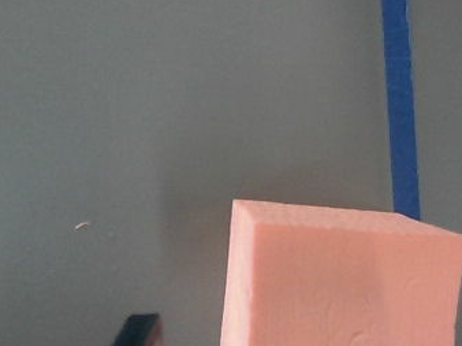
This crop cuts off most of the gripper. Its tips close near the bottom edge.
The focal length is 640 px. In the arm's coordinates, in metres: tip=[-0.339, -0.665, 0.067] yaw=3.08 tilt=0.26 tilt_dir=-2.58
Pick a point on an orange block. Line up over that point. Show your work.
Orange block: pixel (338, 333)
Going straight down, the gripper lands at: (349, 327)
Error right in the image ~ -0.003 m
Error up in the image ~ -0.001 m
Image right, in the arm's axes = (cos(yaw), sin(yaw)) = (cos(3.08), sin(3.08)) = (-0.998, 0.062)
Image up, in the arm's axes = (-sin(yaw), cos(yaw)) = (-0.062, -0.998)
Move = error right * image right + error up * image up = -0.003 * (-0.998, 0.062) + (-0.001) * (-0.062, -0.998) = (0.003, 0.001) m
New position = tip + move = (-0.339, -0.665) + (0.003, 0.001) = (-0.336, -0.664) m
Distance to move = sqrt(0.003**2 + 0.001**2) = 0.003 m
Already lined up (within 0.02 m)? 0.003 < 0.02, so yes
